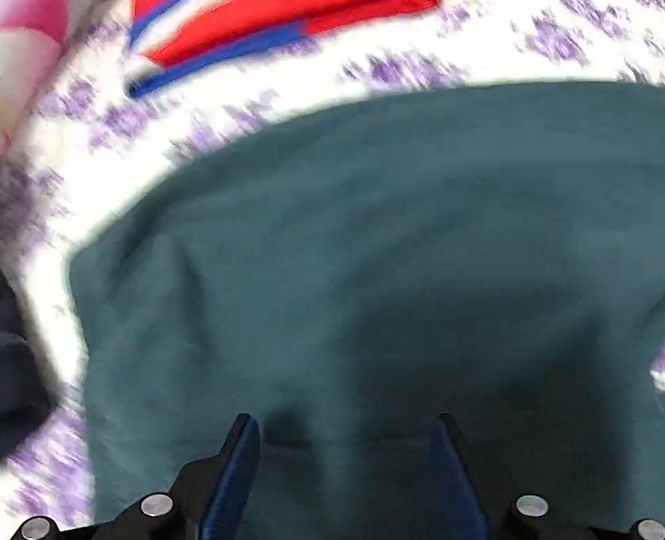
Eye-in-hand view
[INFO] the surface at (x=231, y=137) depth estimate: 198 millimetres
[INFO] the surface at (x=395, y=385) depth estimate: 132 millimetres
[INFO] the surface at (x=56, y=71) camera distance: 248 millimetres
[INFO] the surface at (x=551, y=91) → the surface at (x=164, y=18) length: 262 millimetres
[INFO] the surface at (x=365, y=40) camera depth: 220 millimetres
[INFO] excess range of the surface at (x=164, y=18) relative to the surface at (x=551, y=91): 76 millimetres
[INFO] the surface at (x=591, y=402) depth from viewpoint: 118 millimetres
